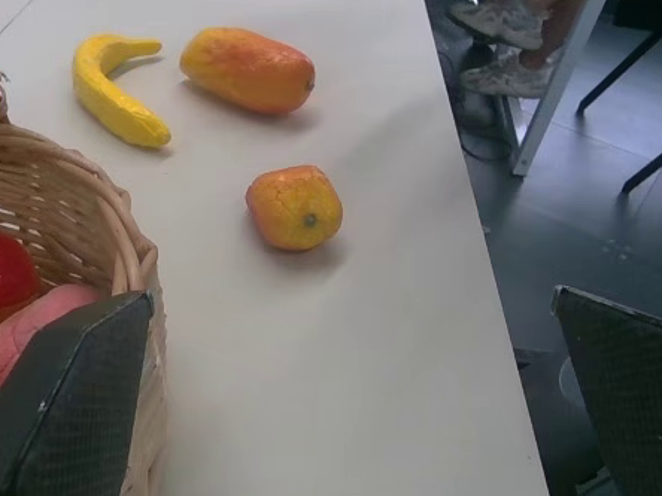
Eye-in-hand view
The mango seen at 252,70 — how wide is it in reality in mm?
The real-world width of the mango seen at 252,70 is close to 53 mm.
Please give distance of the yellow banana seen at 127,118 from the mango seen at 252,70. I need it in mm.
The distance of the yellow banana seen at 127,118 from the mango seen at 252,70 is about 99 mm.
